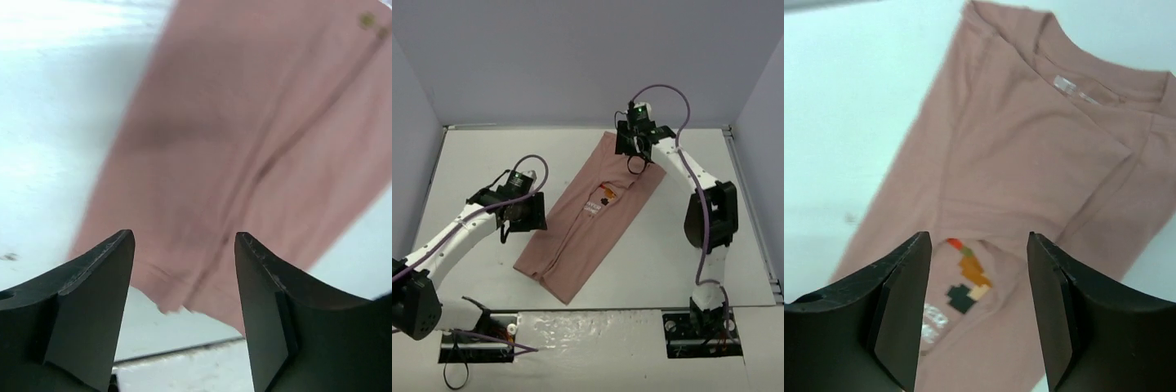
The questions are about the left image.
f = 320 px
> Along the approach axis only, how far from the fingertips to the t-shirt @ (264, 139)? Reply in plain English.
Ignoring sideways offset, the t-shirt @ (264, 139) is ahead of the fingertips along the approach axis by 0.116 metres.
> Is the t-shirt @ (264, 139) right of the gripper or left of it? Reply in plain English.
Compared with the jaws, the t-shirt @ (264, 139) is off to the right.
